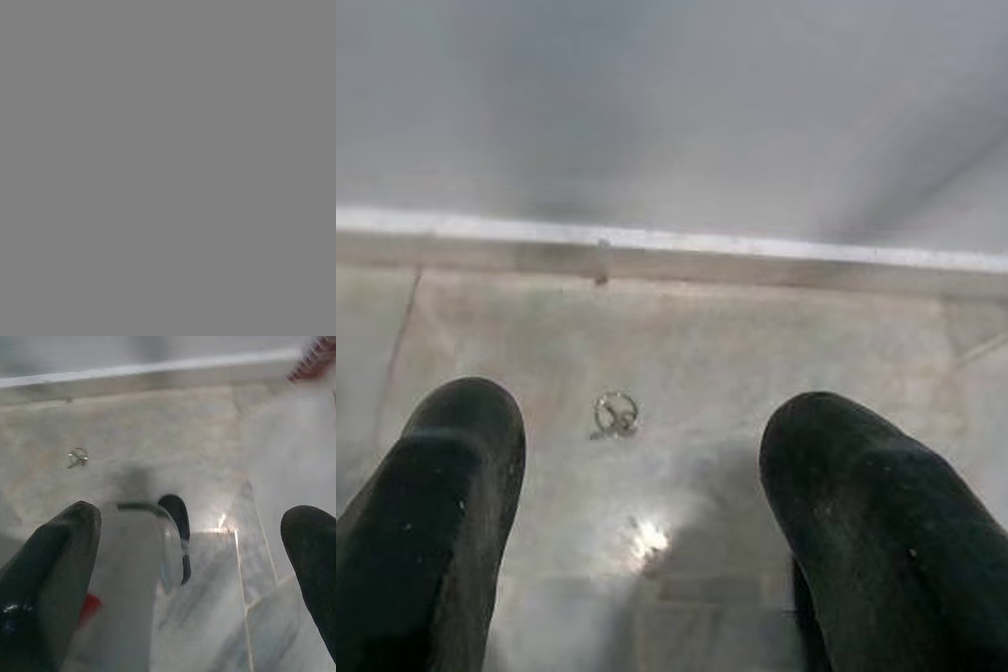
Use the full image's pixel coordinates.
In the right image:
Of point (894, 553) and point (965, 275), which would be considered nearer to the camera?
point (894, 553)

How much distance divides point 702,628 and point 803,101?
0.46m

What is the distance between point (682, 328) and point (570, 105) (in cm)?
31.3

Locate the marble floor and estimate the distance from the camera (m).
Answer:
(727,378), 0.700 m

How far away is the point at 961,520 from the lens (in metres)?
0.07

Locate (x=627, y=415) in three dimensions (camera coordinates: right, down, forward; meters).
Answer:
(-0.044, 0.077, 0.663)

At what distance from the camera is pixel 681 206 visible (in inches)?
22.63

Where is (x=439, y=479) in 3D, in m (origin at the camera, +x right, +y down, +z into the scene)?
(-0.023, 0.014, 0.066)

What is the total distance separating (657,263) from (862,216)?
183 mm

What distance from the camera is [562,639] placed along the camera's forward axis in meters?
0.60

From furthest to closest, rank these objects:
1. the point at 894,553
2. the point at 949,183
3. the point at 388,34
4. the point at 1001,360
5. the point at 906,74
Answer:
the point at 1001,360 → the point at 949,183 → the point at 906,74 → the point at 388,34 → the point at 894,553

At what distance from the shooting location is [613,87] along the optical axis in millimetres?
411

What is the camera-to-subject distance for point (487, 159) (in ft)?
1.58

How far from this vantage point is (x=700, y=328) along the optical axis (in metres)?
0.70

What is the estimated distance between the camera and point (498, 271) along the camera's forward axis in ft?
2.15

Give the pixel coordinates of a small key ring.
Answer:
(616, 411)

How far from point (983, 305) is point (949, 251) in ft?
0.46

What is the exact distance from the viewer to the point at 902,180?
1.791 ft

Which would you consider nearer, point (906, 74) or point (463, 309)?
point (906, 74)

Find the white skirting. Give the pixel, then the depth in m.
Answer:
(558,239), 0.601 m
